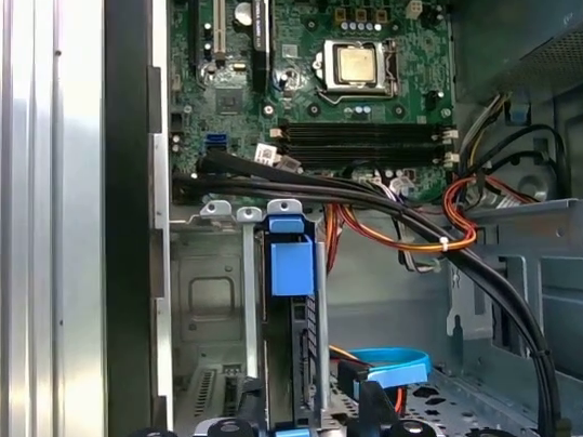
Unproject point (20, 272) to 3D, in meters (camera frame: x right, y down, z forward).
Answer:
(-0.220, 0.043, 0.342)

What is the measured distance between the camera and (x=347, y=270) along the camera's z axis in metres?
0.37

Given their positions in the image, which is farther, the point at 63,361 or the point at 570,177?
the point at 570,177

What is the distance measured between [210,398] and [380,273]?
181mm

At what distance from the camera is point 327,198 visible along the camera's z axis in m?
0.29

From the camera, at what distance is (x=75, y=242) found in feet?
1.15

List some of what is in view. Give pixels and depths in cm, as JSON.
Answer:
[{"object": "disk", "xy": [292, 333], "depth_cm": 21.5}]

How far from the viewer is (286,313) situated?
21.5cm

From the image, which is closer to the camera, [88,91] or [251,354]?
[251,354]

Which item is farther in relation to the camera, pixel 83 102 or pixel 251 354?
pixel 83 102

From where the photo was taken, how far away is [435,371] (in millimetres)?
351

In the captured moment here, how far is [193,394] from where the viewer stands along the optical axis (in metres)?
0.28

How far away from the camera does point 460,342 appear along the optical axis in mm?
381

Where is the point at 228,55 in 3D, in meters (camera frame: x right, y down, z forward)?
(-0.052, -0.136, 0.357)

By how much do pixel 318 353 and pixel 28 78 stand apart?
0.33 meters

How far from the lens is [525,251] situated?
286 millimetres

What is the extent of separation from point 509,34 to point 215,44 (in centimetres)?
22.2

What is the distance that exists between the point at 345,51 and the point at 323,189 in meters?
0.15
